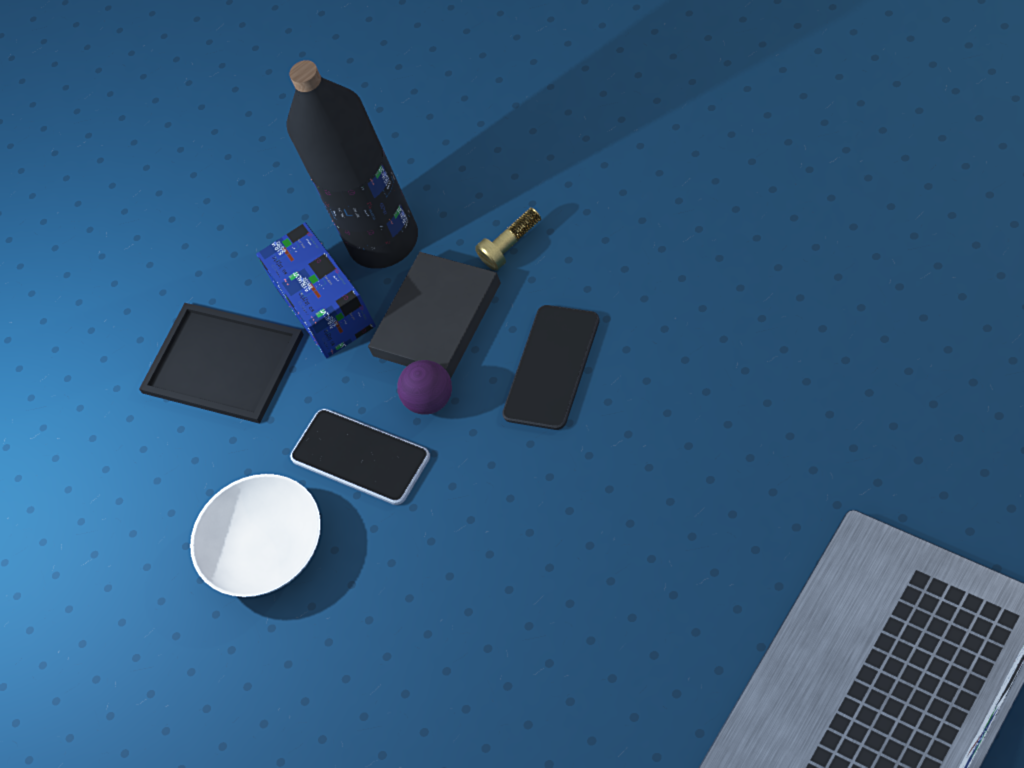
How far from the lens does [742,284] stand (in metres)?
2.21

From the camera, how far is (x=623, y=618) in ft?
6.68

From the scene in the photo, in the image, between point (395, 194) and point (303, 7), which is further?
point (303, 7)

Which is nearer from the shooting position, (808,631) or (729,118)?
(808,631)

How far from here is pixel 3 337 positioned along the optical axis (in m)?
2.41

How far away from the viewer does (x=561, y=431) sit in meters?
2.17

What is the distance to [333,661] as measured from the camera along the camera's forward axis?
2.08m

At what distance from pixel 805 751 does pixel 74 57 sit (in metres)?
1.37

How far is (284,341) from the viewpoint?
231.0 cm

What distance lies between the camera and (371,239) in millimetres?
2287

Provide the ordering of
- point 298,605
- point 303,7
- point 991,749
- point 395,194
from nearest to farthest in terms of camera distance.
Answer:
point 991,749
point 298,605
point 395,194
point 303,7

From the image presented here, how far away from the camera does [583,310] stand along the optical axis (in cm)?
223.4

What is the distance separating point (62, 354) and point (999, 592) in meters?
1.13

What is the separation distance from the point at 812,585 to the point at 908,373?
27.1 centimetres

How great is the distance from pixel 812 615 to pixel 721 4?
0.83 m

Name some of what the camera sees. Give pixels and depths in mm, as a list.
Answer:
- tray [222, 362]: 2314 mm
- box [435, 313]: 2258 mm

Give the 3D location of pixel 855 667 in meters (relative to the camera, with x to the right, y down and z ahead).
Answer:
(0.337, 0.278, 1.943)

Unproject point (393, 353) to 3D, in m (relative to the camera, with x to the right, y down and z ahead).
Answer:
(-0.134, -0.035, 2.243)
